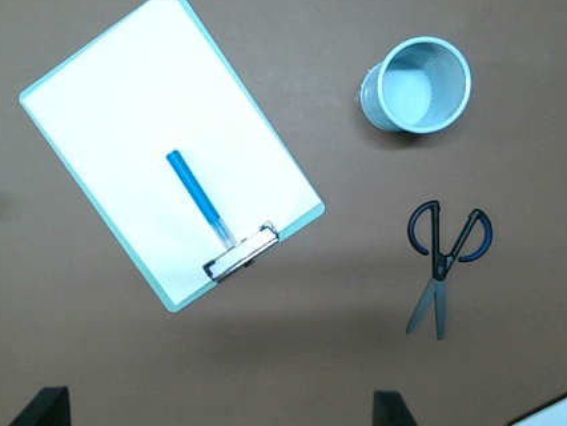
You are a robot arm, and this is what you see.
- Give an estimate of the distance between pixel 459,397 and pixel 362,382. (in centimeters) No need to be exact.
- 12 cm
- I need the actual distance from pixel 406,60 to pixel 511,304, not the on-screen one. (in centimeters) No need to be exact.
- 31 cm
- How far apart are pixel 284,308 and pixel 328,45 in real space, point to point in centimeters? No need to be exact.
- 31 cm
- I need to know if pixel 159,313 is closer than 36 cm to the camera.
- Nope
